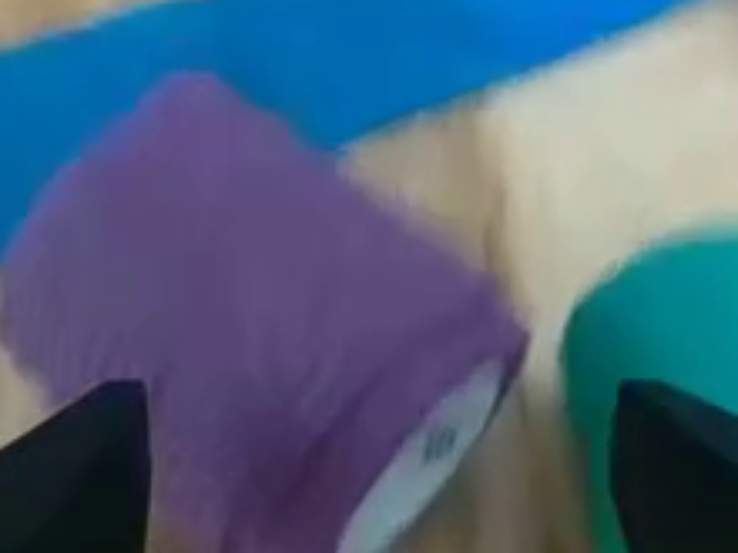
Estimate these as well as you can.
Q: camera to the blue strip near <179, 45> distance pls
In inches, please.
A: 8.4in
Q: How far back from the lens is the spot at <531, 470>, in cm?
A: 16.6cm
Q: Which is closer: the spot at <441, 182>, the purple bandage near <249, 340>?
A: the purple bandage near <249, 340>
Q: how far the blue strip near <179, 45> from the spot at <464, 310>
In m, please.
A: 0.111m
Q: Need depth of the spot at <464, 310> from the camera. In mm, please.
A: 128mm
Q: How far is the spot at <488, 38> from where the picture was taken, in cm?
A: 22.6cm
